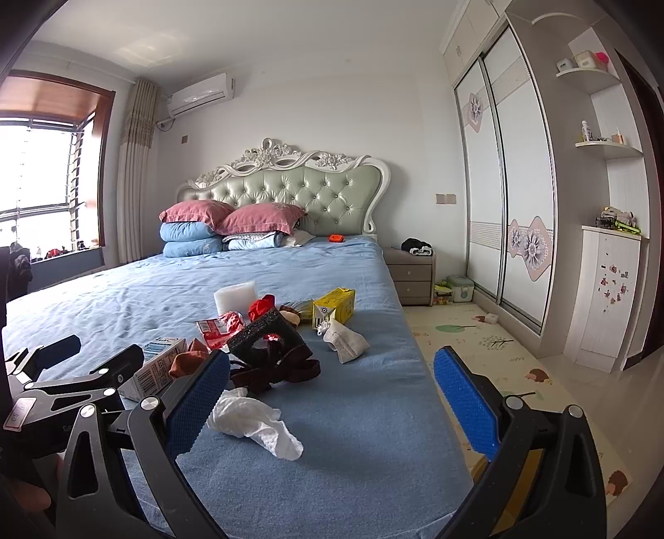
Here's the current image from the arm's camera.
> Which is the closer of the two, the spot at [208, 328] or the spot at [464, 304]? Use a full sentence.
Between the spot at [208, 328] and the spot at [464, 304], the one that comes first in depth is the spot at [208, 328].
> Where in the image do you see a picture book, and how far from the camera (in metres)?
The camera can't see the picture book from here.
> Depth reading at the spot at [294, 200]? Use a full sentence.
The estimated depth of the spot at [294, 200] from the camera is 2.126m.
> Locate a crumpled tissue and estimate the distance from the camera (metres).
[253, 423], 0.170m
